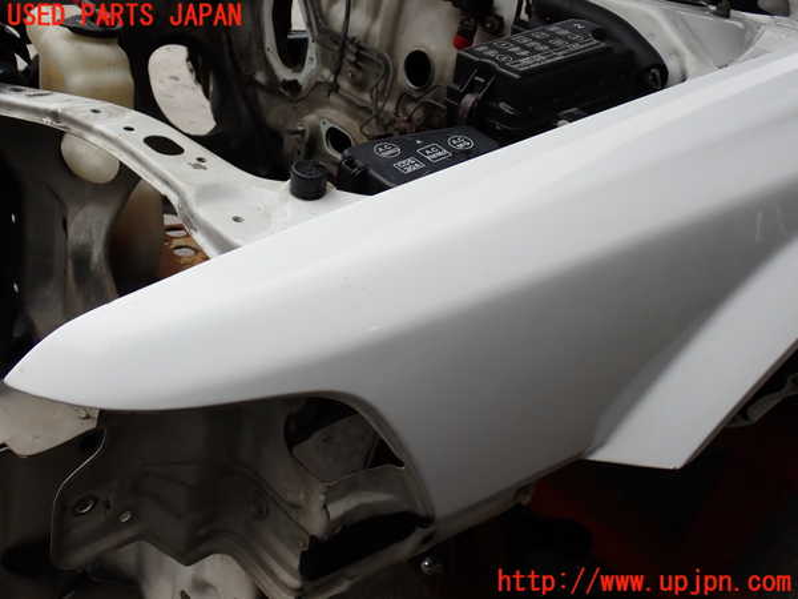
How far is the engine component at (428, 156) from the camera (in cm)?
97.9
